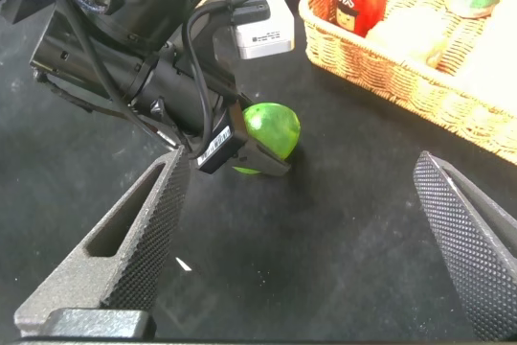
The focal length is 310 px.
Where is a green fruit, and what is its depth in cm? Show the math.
Pixel: (273, 123)
Opposite edges: (250, 106), (297, 142)
Size in the image = √((297 − 250)² + (142 − 106)²) = 59 px
True size ≈ 5.7 cm
Depth = focal length × true size ÷ size in the image = 310 × 5.7 ÷ 59 = 29.9 cm
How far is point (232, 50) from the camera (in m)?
0.416
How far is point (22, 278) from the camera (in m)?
0.353
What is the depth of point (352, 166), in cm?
32.2
